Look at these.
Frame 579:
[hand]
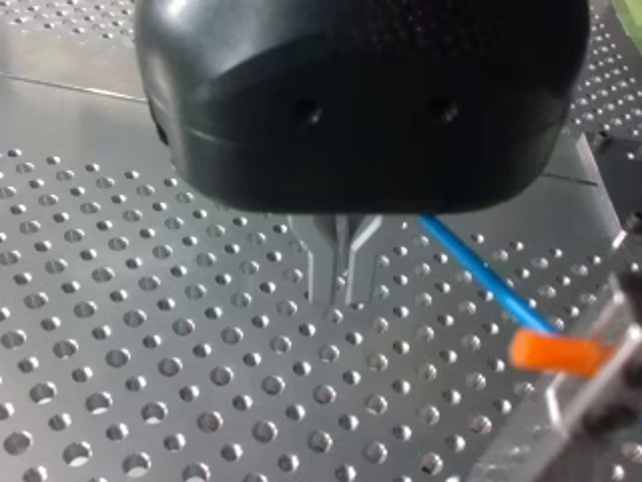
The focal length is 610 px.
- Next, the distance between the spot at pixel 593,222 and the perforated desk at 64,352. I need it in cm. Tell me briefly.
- approx 27.6 cm
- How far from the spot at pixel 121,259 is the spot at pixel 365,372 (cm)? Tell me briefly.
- About 11.7 cm, straight-line.
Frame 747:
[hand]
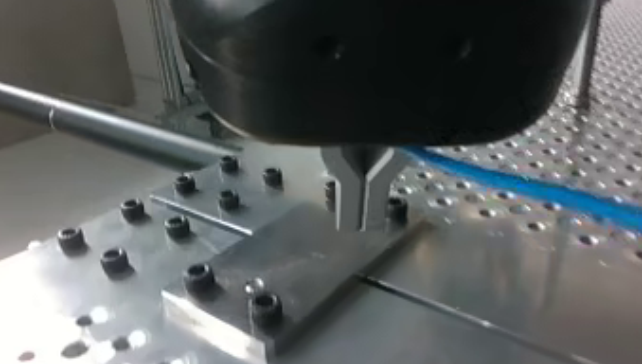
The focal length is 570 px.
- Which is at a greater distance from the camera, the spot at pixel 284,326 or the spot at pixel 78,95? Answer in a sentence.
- It's the spot at pixel 78,95.
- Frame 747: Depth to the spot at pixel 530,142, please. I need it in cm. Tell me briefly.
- Depth: 31.7 cm.
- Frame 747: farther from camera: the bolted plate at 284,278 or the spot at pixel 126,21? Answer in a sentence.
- It's the spot at pixel 126,21.
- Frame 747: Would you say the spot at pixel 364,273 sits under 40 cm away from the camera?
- yes
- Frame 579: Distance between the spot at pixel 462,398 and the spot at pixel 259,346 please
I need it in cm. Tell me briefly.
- About 8.3 cm apart.
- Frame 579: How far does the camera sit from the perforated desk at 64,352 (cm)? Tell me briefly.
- Close to 23.1 cm.
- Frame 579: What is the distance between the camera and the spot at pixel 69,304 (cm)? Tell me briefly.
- Approximately 24.3 cm.
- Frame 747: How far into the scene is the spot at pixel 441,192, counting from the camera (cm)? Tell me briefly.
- About 26.4 cm from the camera.
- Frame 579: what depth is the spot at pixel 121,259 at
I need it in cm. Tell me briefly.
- Approximately 26.5 cm.
